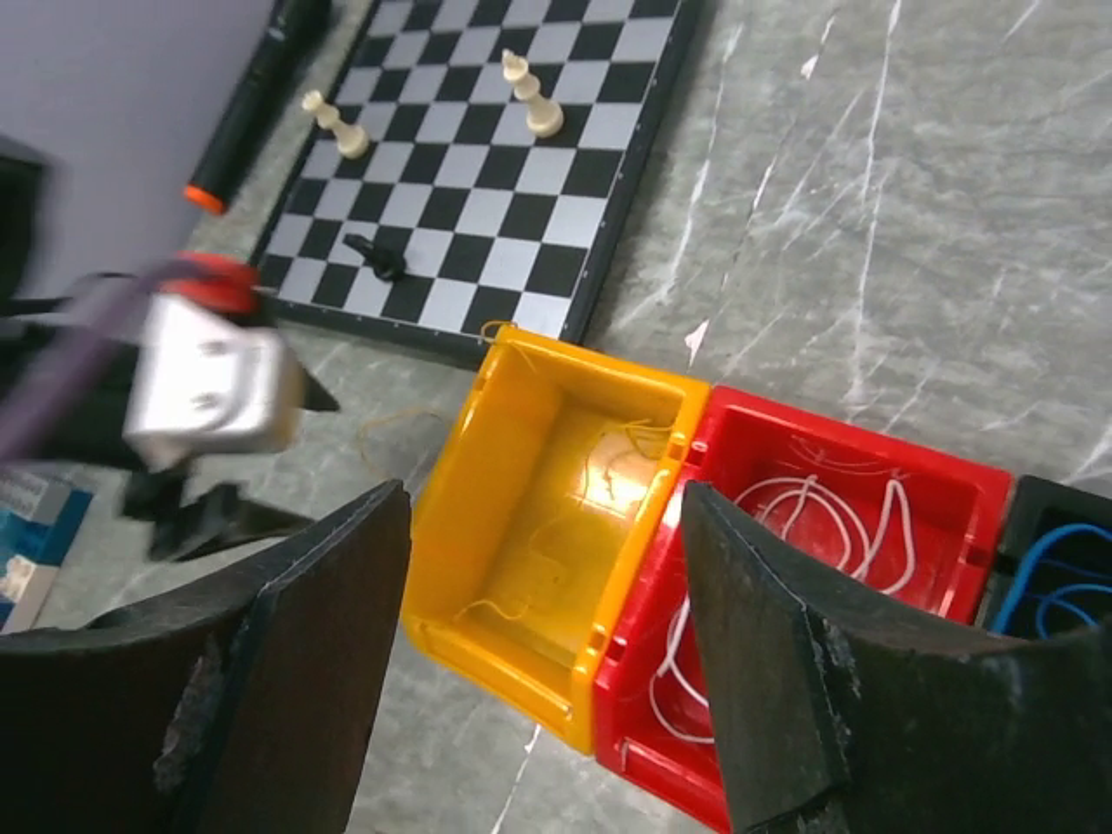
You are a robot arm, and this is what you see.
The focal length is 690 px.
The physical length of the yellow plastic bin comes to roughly 17.8cm.
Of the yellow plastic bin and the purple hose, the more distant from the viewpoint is the yellow plastic bin.
